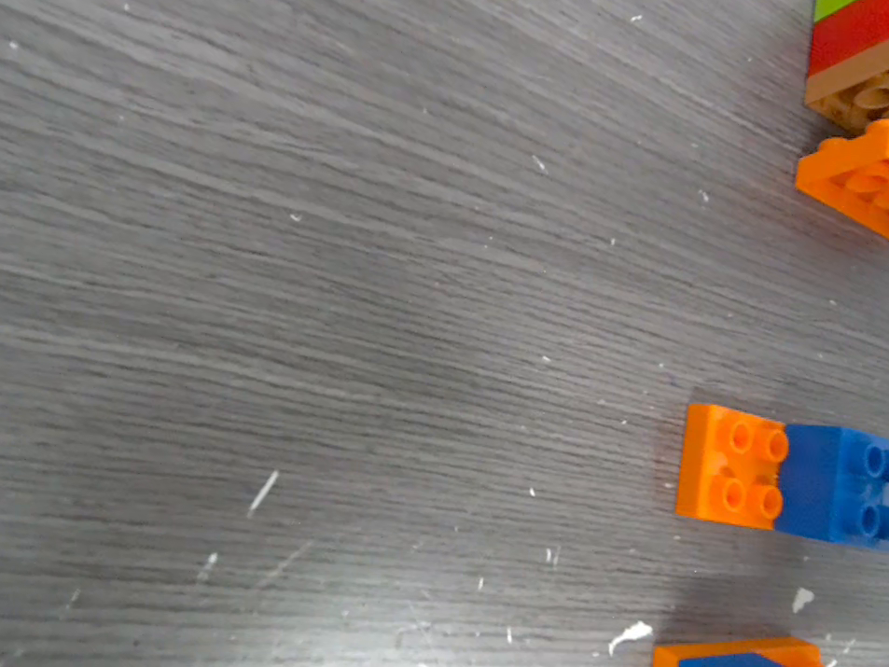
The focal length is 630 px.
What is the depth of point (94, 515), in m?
0.123
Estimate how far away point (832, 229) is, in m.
0.225
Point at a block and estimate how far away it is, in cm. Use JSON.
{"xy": [734, 448], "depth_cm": 18.1}
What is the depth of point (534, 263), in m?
0.169
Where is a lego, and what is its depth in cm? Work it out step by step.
Location: (846, 471)
Opposite edges: (839, 542), (857, 431)
Apparent size = sqrt((857 - 839)^2 + (542 - 431)^2) = 112 px
True size: about 3.1 cm
Distance = focal length * true size / apparent size = 630 * 3.1 / 112 = 17.4 cm
